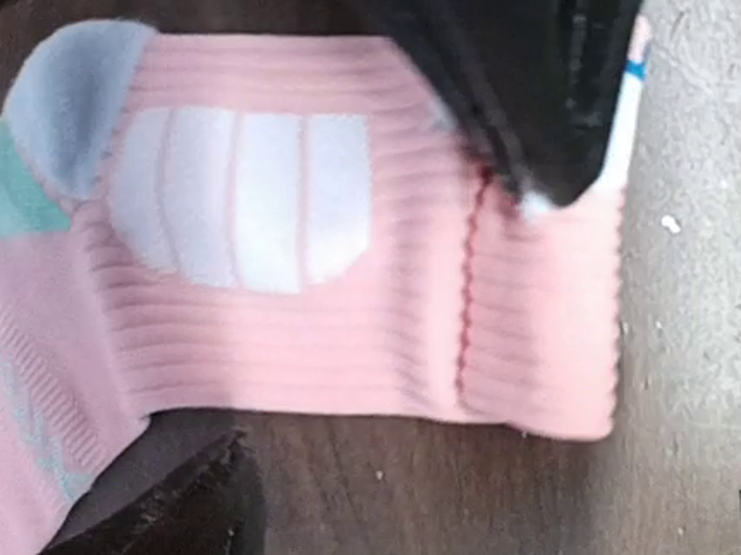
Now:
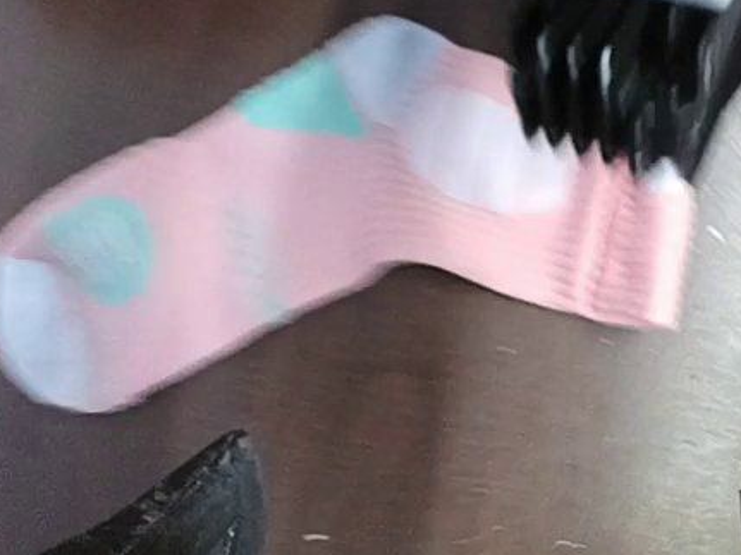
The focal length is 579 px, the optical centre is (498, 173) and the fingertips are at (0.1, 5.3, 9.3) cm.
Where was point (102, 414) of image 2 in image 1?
out of view
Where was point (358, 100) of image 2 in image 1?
[40, 171]
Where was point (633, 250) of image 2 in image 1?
[512, 310]
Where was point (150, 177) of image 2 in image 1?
out of view
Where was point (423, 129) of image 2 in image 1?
[137, 189]
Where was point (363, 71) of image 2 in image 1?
[34, 122]
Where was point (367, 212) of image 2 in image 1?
[91, 343]
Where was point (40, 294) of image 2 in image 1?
out of view
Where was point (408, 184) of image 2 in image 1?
[137, 283]
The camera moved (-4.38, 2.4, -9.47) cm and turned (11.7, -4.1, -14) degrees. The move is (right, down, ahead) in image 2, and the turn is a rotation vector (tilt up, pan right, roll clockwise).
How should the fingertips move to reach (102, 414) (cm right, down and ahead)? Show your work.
In image 1: out of view, so can't triangulate
Estimated depth ≈ 18.8 cm
Right of the camera ≈ -16.5 cm
Down from the camera ≈ 10.0 cm
Offset = (right, down, depth) - fingertips = (-16.5, 10.0, 18.8) - (0.1, 5.3, 9.3) = (-16.6, 4.7, 9.5) cm
Between the fingers? no
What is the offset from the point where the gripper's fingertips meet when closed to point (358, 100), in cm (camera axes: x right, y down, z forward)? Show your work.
In image 1: (40, 171)
Lens distortion: too large to triangulate
Estimated depth ≈ 21.5 cm
Right of the camera = (x - centre x) × depth / focal length = (358 - 498) × 21.5 / 579 = -5.2 cm
Down from the camera = (y - centre y) × depth / focal length = (100 - 173) × 21.5 / 579 = -2.7 cm
Offset = (right, down, depth) - fingertips = (-5.2, -2.7, 21.5) - (0.1, 5.3, 9.3) = (-5.3, -8.0, 12.2) cm
Between the fingers? no
